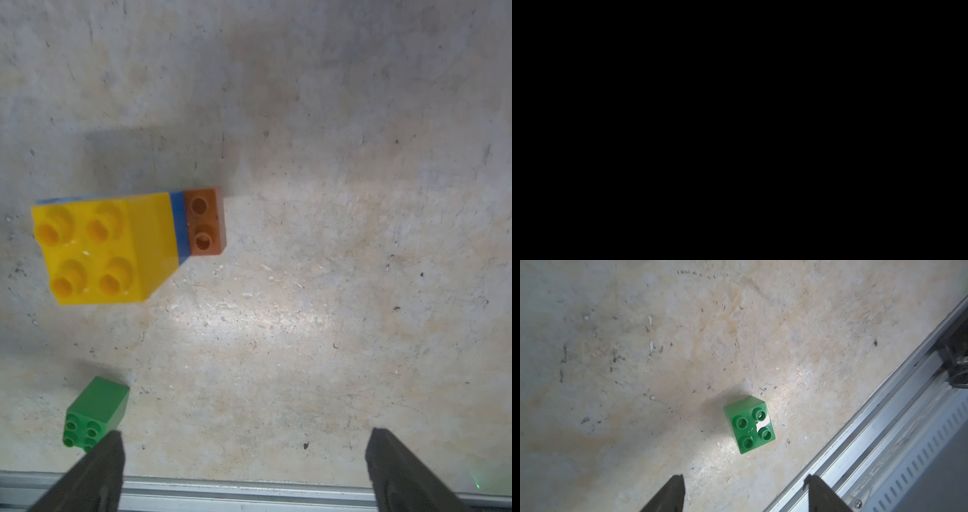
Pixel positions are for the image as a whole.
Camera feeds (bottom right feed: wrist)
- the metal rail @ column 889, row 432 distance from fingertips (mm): 225
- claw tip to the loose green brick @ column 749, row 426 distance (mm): 43
